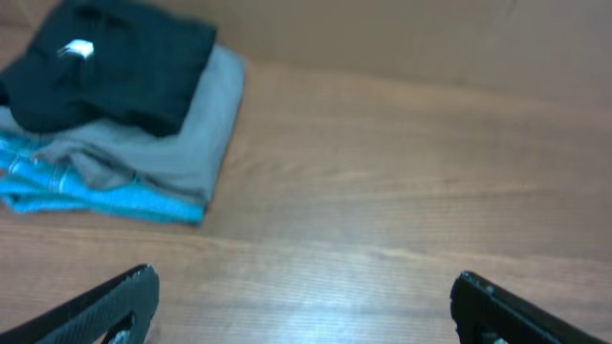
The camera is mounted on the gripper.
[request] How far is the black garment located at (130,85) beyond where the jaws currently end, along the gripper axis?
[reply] approx. 11.4 in
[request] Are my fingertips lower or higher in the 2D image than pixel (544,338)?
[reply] higher
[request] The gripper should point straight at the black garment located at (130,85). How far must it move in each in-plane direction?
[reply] 7.9 in left and 0.3 in up
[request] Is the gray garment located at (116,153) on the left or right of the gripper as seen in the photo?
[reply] left
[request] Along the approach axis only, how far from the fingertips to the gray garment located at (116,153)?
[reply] approx. 9.2 in
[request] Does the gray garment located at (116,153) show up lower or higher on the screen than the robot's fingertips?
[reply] higher
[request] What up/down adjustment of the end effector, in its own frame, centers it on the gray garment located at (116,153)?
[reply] 2.1 in down
